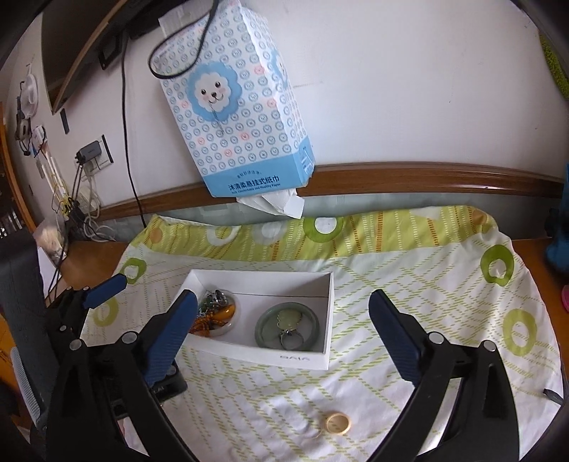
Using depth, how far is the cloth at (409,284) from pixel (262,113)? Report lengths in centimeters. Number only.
26.7
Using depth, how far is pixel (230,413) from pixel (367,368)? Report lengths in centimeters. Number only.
14.0
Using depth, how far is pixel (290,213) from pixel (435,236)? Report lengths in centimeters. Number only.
22.6
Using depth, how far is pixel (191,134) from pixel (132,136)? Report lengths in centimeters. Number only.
25.5
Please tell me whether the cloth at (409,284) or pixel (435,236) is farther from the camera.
pixel (435,236)
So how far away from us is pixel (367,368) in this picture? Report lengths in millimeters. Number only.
170
